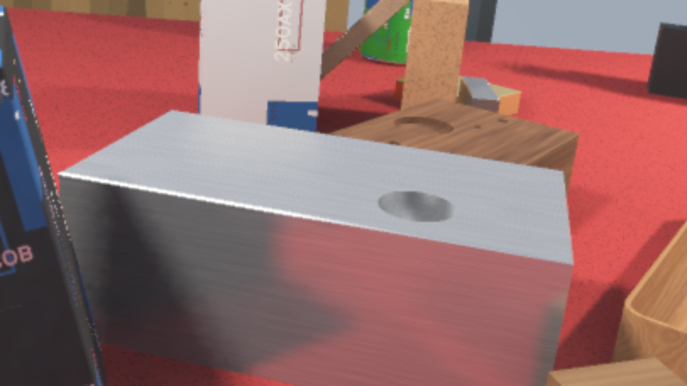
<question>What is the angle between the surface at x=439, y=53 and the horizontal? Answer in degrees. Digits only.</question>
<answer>90</answer>
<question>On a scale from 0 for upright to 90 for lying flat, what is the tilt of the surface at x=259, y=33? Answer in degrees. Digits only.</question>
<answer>0</answer>
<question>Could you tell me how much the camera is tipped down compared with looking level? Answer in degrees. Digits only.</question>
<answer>22</answer>
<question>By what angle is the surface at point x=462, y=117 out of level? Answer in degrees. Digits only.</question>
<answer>0</answer>
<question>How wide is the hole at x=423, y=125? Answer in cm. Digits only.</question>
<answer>3</answer>
